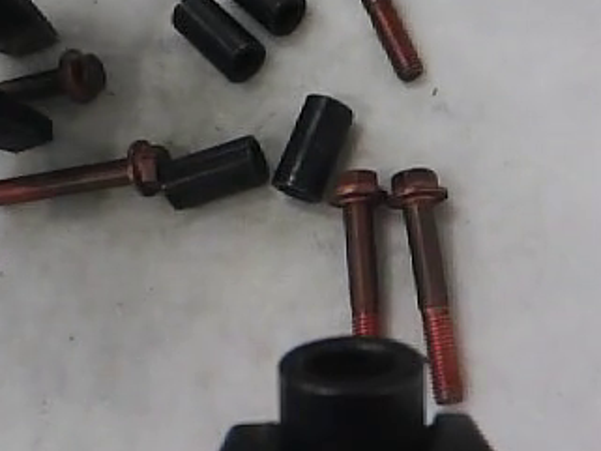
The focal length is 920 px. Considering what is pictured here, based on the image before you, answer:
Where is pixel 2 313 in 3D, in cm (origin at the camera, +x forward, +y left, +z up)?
(32.9, 10.4, -3.1)

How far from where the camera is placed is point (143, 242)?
32.2 centimetres

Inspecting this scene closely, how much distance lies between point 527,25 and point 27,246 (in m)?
0.192

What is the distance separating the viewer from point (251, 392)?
0.296m

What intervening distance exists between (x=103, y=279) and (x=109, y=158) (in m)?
0.045

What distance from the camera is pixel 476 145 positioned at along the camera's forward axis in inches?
11.78

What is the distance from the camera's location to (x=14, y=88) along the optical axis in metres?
0.342

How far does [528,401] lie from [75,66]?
0.195 meters

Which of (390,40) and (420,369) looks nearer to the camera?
(420,369)

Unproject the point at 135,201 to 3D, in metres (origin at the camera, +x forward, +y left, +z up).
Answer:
(0.328, 0.058, 0.009)

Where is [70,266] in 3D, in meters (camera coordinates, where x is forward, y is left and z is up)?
(0.328, 0.081, -0.014)

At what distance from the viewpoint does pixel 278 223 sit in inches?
12.27

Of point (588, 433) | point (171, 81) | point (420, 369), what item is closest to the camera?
point (420, 369)

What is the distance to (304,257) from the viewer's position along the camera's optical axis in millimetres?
305

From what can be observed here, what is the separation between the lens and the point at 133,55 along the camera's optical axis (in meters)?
0.345

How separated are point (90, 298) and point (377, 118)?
11.6 cm

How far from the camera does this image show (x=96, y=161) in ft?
1.104

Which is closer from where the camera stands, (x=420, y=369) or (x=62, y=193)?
(x=420, y=369)

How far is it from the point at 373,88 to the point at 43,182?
0.395ft

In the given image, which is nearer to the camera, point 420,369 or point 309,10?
point 420,369

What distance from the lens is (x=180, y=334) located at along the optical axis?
0.309m

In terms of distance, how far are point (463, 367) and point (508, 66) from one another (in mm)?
102

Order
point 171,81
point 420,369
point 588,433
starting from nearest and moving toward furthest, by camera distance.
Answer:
point 420,369, point 588,433, point 171,81
